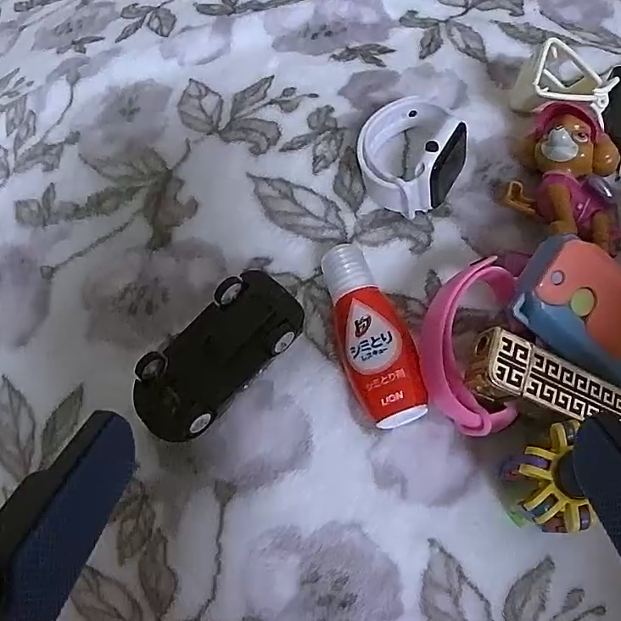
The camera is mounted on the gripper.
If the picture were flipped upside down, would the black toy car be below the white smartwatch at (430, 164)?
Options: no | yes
no
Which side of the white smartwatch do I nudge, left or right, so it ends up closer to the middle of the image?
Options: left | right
right
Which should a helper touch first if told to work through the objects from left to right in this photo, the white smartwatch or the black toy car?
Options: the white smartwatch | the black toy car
the black toy car
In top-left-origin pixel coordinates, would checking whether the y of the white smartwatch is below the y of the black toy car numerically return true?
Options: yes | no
yes
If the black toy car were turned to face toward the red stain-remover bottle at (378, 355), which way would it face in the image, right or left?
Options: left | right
right
